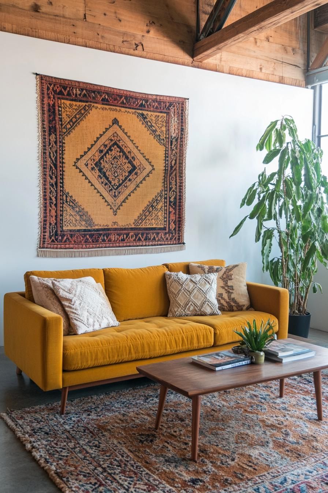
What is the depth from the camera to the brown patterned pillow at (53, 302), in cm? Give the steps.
Edge pixels: (37, 276), (63, 335)
Actual size parallel to the image plane ≈ 42.2 cm
Apparent size = sqrt((63 - 37)^2 + (335 - 276)^2) = 64 px
Focal length ≈ 480 px
Distance = focal length * actual size / apparent size = 480 * 42.2 / 64 = 316.5 cm
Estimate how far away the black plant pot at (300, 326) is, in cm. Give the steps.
Edge pixels: (306, 311), (306, 338)
Actual size parallel to the image plane ≈ 26.0 cm
Apparent size = 338 - 311 = 27 px
Distance = focal length * actual size / apparent size = 480 * 26.0 / 27 = 462.2 cm
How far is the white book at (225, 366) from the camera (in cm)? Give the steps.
Edge pixels: (193, 362), (250, 362)
Actual size parallel to the image plane ≈ 30.6 cm
Apparent size = 250 - 193 = 57 px
Distance = focal length * actual size / apparent size = 480 * 30.6 / 57 = 257.7 cm
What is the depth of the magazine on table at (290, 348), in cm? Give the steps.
Edge pixels: (266, 347), (309, 352)
Actual size parallel to the image plane ≈ 25.1 cm
Apparent size = sqrt((309 - 266)^2 + (352 - 347)^2) = 43 px
Distance = focal length * actual size / apparent size = 480 * 25.1 / 43 = 280.2 cm
